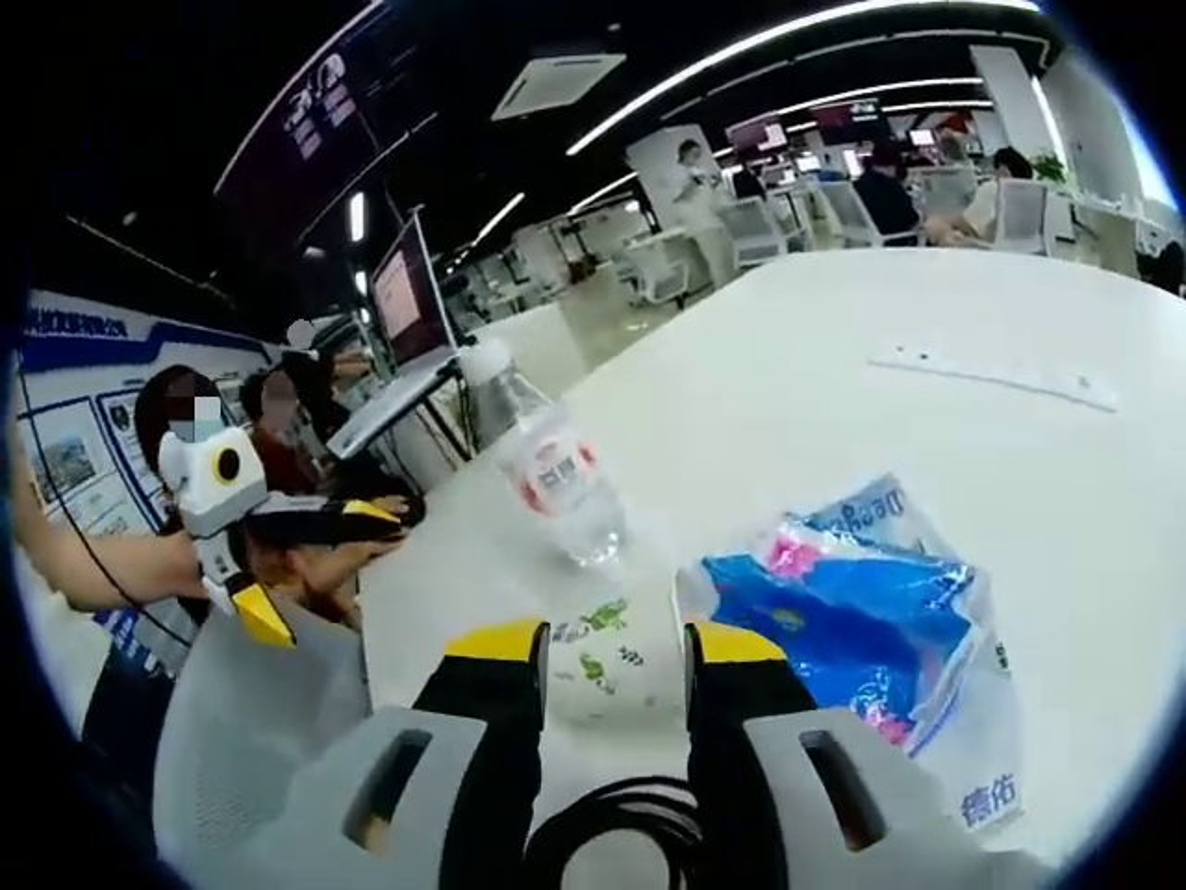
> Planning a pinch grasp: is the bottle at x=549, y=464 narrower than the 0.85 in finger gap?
no
